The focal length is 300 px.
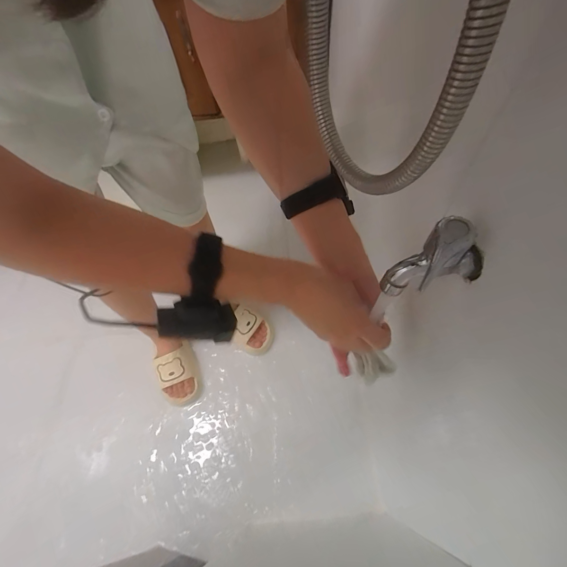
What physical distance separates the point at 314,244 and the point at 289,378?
0.544 m

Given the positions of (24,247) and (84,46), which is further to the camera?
(84,46)

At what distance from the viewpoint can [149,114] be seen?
413 mm

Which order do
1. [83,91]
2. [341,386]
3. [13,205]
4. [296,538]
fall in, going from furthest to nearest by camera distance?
[341,386] > [296,538] > [83,91] > [13,205]

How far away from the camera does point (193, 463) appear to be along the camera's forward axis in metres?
0.695

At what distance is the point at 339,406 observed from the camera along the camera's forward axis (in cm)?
74.3

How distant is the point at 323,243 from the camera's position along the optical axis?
33.6cm

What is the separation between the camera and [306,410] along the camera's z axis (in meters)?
0.758

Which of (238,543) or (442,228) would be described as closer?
(442,228)

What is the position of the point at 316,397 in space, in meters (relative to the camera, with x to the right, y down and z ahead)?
(0.084, 0.287, 0.768)

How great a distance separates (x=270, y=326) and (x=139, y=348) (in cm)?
63.7

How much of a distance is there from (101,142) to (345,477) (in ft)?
2.524

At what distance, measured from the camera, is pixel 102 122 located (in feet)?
1.290

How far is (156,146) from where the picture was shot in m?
0.436

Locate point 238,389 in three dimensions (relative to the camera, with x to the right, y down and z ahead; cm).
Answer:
(-11.5, 27.4, 78.6)

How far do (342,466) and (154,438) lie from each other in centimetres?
46.6

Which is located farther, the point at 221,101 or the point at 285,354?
the point at 285,354

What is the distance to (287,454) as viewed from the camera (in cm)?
71.5

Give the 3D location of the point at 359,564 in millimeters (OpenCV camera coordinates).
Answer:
(147, 542, 587)

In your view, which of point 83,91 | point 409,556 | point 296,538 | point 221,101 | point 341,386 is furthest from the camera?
point 341,386

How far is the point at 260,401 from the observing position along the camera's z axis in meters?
0.773

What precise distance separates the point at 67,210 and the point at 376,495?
2.421 feet

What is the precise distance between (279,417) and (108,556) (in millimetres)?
445
